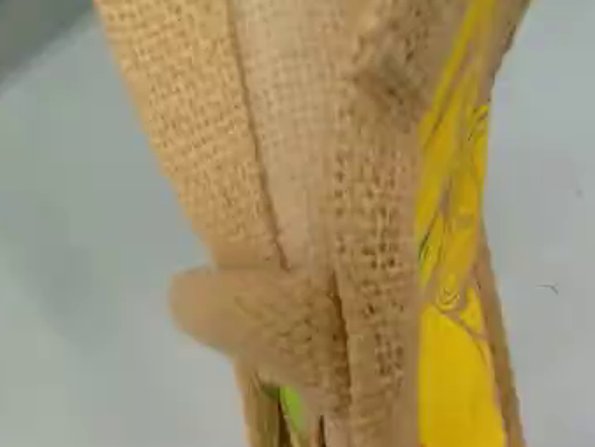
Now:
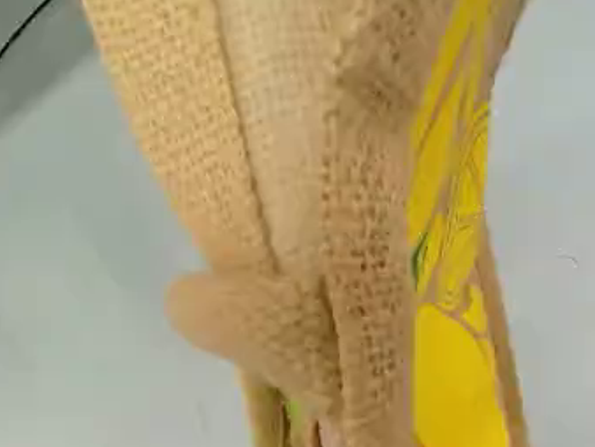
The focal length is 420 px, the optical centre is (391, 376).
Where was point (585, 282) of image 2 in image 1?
[566, 313]
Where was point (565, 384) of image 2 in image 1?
[550, 423]
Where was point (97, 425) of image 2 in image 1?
out of view
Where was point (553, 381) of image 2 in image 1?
[537, 419]
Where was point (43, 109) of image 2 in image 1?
out of view
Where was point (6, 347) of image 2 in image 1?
out of view
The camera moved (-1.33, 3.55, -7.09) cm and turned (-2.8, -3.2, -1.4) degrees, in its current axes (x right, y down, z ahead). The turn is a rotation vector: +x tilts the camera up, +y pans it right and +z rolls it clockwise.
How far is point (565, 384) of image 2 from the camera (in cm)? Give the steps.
Match in image 1: (550, 423)
Lens distortion: small
Without the rotation = (550, 423) rotated by (2.8, 3.2, 1.4) degrees = (576, 407)
Shift in y = 407 - 384 = 23 px
Pixels from centre = 407 - 376 = 31 px
Depth = (focal length × move down - pixels from centre × move ahead) / shift = (420 × 3.55 - 31 × (-7.09)) / 23 = (1491 - (-219.79)) / 23 = 1710.79 / 23 = 74.4 cm
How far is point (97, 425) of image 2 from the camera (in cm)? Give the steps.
Match in image 1: out of view, so can't triangulate
Estimated depth ≈ 81.2 cm
